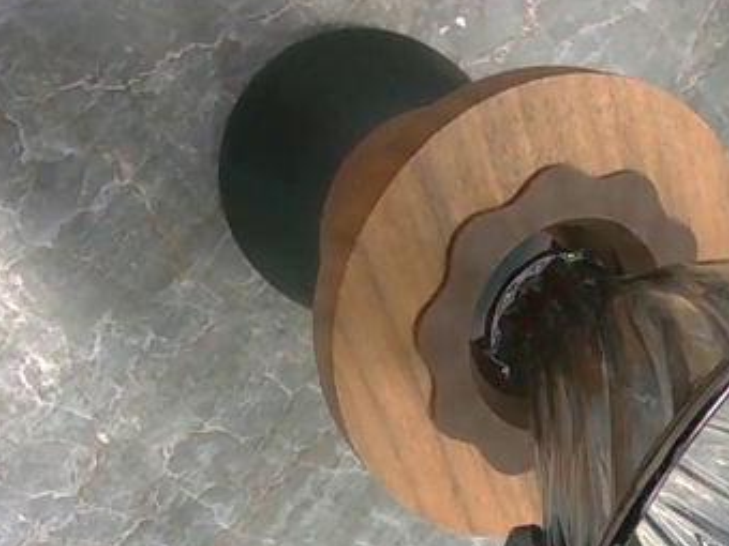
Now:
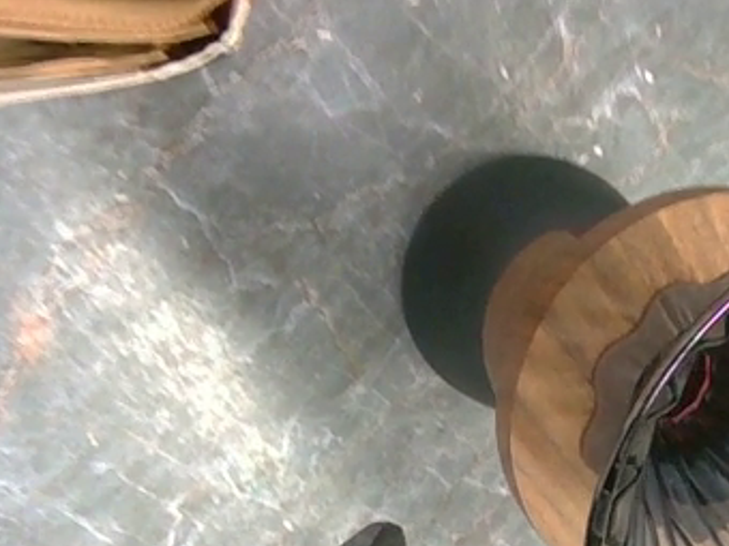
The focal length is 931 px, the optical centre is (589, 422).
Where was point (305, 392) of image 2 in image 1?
[120, 285]
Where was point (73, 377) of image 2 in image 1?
out of view
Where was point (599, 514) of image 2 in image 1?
moved
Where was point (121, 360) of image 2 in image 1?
out of view
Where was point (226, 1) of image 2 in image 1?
out of view
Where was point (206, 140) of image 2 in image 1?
out of view
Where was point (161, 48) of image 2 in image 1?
out of view
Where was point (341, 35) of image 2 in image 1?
out of view
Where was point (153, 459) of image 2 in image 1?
out of view
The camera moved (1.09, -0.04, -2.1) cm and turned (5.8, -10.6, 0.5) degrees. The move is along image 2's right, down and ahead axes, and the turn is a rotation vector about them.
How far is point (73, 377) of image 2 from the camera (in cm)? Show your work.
Match in image 1: out of view, so can't triangulate
Depth by eye: about 29.4 cm
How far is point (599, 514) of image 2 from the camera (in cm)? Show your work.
Match in image 1: it moved, so can't triangulate
Depth by eye: about 14.5 cm
